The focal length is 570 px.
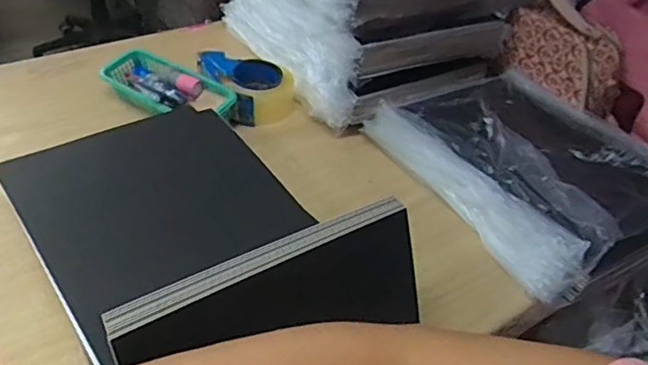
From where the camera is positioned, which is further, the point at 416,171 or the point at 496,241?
the point at 416,171

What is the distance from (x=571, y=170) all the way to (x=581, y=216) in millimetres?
104

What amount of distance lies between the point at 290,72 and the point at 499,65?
0.360 m

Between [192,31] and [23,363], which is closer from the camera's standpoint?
[23,363]

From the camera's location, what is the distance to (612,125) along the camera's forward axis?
0.883 meters

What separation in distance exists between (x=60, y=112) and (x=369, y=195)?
0.511 metres

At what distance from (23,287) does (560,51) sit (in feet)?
2.719

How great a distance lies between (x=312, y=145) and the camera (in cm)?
86.7

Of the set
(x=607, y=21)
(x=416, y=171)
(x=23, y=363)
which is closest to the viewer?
(x=23, y=363)

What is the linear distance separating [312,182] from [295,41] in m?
0.259

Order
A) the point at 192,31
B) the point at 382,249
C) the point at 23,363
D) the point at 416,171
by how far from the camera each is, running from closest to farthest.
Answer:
the point at 382,249 → the point at 23,363 → the point at 416,171 → the point at 192,31

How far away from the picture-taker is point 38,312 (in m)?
0.603

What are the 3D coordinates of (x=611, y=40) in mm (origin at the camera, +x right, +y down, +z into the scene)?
(468, -231, 922)

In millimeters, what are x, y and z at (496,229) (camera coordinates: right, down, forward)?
(214, 58, 703)

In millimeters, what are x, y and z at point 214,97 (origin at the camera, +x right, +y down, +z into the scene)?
(-169, -131, 875)

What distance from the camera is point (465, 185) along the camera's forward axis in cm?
74.5

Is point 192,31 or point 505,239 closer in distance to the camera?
point 505,239

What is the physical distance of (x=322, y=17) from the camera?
79.4 cm

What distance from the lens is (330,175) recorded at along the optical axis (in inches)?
31.85

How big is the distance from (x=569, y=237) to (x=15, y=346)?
601 millimetres

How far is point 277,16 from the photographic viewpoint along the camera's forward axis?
3.097 feet

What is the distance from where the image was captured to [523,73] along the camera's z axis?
962mm

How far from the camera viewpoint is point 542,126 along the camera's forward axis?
876 mm
